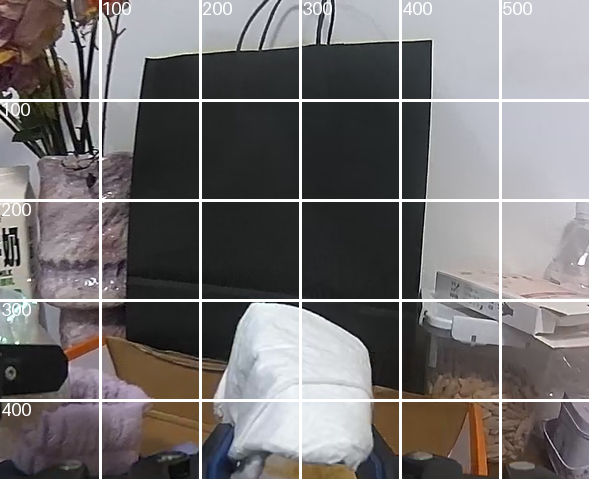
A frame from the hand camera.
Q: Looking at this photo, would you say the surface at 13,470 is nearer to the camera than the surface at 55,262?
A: Yep
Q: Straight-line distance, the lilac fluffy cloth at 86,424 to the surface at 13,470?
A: It comes to 0.06 meters.
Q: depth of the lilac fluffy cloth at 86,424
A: Depth: 0.23 meters.
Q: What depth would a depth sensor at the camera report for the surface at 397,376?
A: Roughly 0.34 meters.
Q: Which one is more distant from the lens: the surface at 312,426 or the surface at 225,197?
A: That would be the surface at 225,197.
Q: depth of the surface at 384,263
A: Close to 0.33 meters.
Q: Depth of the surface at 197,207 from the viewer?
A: The surface at 197,207 sits about 0.38 meters away.
